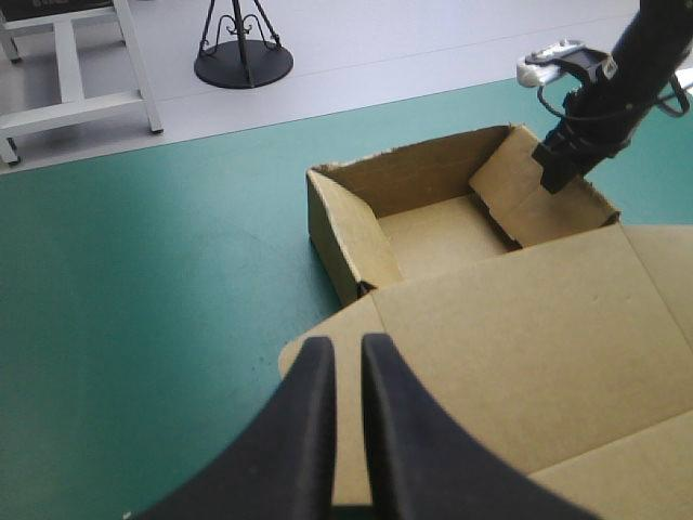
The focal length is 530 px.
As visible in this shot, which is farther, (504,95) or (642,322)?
(504,95)

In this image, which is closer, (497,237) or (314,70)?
(497,237)

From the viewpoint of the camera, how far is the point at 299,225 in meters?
0.673

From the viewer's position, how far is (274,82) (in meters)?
2.300

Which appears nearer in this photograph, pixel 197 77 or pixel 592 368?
pixel 592 368

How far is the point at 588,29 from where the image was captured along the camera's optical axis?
109.74 inches

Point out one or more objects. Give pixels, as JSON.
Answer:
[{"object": "box", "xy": [520, 314]}]

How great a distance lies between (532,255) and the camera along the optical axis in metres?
0.425

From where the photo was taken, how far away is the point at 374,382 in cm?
9.4

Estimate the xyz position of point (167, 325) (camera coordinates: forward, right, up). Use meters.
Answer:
(0.565, -0.184, -0.097)

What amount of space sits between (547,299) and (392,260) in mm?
211

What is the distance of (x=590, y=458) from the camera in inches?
13.77

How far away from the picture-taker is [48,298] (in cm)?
59.2

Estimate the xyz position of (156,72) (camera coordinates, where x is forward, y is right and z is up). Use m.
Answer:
(2.349, -0.809, 0.705)

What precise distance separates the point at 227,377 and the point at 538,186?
38.6 cm

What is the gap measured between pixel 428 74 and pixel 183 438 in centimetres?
218.7

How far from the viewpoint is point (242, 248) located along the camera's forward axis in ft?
2.115

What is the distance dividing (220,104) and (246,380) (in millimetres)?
1823
